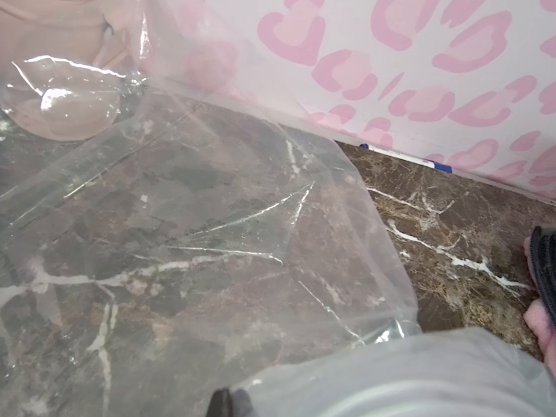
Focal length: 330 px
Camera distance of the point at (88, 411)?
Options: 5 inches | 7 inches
7 inches
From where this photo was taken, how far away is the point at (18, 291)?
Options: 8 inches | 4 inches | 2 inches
8 inches
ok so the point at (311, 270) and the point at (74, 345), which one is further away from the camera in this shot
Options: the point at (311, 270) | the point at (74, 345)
the point at (311, 270)
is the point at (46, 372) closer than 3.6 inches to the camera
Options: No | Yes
No
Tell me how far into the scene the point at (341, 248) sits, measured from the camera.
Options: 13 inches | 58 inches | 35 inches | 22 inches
13 inches
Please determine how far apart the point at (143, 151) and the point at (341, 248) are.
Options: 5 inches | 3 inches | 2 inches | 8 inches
8 inches
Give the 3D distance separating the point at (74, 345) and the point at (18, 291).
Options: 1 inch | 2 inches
2 inches
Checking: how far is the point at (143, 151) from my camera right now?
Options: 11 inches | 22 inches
11 inches
